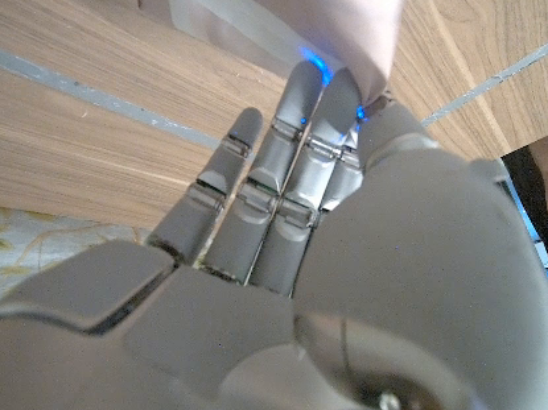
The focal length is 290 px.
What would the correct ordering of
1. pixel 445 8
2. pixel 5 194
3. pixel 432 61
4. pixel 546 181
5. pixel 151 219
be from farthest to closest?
1. pixel 546 181
2. pixel 151 219
3. pixel 5 194
4. pixel 432 61
5. pixel 445 8

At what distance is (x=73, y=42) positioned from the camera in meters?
0.242

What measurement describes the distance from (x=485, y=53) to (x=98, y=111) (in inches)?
15.48

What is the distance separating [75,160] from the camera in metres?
0.360

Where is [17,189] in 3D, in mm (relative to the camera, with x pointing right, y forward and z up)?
(-322, 391, 18)

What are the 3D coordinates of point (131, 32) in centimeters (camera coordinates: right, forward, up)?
(-10.9, 23.9, 12.3)

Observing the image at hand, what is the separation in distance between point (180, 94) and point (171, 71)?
0.95 inches

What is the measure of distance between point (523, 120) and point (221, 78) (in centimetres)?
42.5

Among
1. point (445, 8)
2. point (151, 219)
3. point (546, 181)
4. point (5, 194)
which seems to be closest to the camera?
point (445, 8)

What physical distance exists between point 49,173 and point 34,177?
20 mm

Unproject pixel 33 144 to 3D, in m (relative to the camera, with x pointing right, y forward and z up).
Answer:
(-0.253, 0.330, 0.059)

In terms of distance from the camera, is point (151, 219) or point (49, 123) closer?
point (49, 123)

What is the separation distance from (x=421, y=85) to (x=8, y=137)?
0.437 meters

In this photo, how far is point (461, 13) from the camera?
255 millimetres

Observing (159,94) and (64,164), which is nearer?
(159,94)

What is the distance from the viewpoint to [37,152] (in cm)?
34.1

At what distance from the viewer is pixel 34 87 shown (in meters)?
0.271

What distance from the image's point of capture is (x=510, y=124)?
0.411 meters

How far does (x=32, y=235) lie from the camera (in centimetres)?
41.4

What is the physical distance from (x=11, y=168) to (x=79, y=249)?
12.5 cm

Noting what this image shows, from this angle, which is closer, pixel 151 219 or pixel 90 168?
pixel 90 168

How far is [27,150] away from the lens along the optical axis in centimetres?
33.7

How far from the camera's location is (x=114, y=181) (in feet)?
1.336
